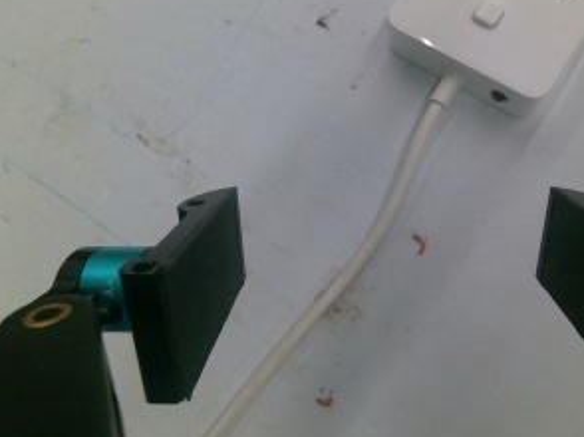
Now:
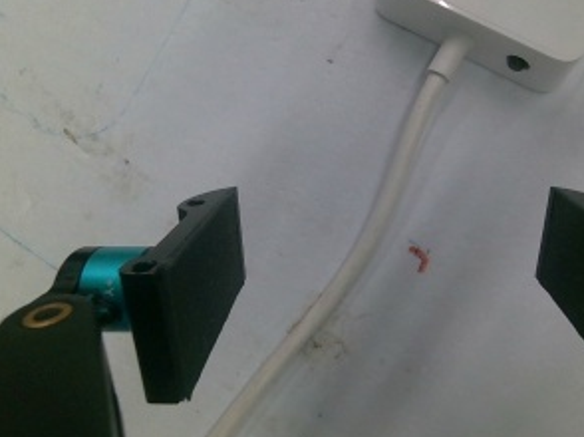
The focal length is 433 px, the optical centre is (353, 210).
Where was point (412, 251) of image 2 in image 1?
[414, 238]
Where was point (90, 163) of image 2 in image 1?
[158, 162]
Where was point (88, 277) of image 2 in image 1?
on the gripper
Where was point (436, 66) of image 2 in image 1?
[436, 96]
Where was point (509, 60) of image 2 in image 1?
[493, 94]
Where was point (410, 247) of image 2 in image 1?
[412, 235]
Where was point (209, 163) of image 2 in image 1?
[255, 165]
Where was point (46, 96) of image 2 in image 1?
[123, 107]
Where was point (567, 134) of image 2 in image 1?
[537, 150]
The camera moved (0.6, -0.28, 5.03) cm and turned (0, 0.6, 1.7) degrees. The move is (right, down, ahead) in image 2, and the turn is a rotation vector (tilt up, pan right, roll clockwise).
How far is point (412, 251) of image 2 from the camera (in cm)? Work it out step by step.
Same point in image 1: (414, 238)
Lens distortion: small
With the camera's turn undone = (414, 238) rotated by (0, -0.6, -1.7) degrees = (410, 236)
Disparity in y = 236 - 251 = -15 px
Pixels from centre = 236 - 210 = 26 px
Depth = (focal length * move down - pixels from centre * move ahead) / disparity = (433 * (-0.28) - 26 * 5.03) / (-15) = (-121.24 - 130.78) / (-15) = -252.02 / (-15) = 16.8 cm
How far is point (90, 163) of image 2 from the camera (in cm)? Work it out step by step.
Same point in image 1: (158, 162)
Lens distortion: small
With the camera's turn undone = (158, 162) rotated by (0, -0.6, -1.7) degrees = (151, 168)
Disparity in x = 151 - 90 = 61 px
Pixels from centre = 151 - 353 = -202 px
Depth = (focal length * move right - pixels from centre * move ahead) / disparity = (433 * 0.6 - (-202) * 5.03) / 61 = (259.8 - (-1016.06)) / 61 = 1275.86 / 61 = 20.9 cm
